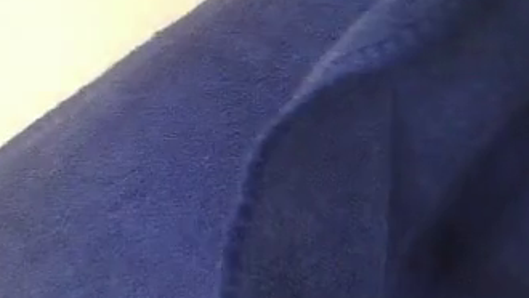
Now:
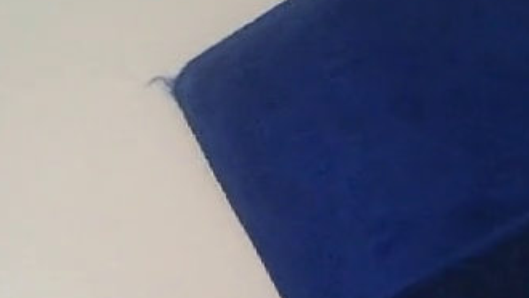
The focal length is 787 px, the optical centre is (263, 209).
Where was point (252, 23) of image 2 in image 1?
[2, 148]
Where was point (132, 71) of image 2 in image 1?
out of view
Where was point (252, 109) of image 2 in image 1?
[14, 263]
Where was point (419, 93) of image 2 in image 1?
[214, 227]
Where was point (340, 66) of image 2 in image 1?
[117, 198]
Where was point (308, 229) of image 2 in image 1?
out of view
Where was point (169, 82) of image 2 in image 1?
out of view
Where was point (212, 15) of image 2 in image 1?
out of view
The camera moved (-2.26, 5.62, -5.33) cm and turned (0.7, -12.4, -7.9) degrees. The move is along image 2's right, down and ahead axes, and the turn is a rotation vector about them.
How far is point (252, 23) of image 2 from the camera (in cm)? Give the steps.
Match in image 1: (2, 148)
Lens distortion: small
Corrected for the turn = (2, 148) rotated by (-0.7, 12.4, 7.9) degrees = (190, 138)
Disparity in y = 138 - 23 = 115 px
Pixels from centre = 138 - 209 = -71 px
Depth = (focal length · move down - pixels from centre · move ahead) / disparity = (787 · 5.62 - (-71) · (-5.33)) / 115 = (4422.94 - 378.43) / 115 = 4044.51 / 115 = 35.2 cm
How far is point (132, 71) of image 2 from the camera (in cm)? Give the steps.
Match in image 1: out of view, so can't triangulate
Estimated depth ≈ 36.6 cm
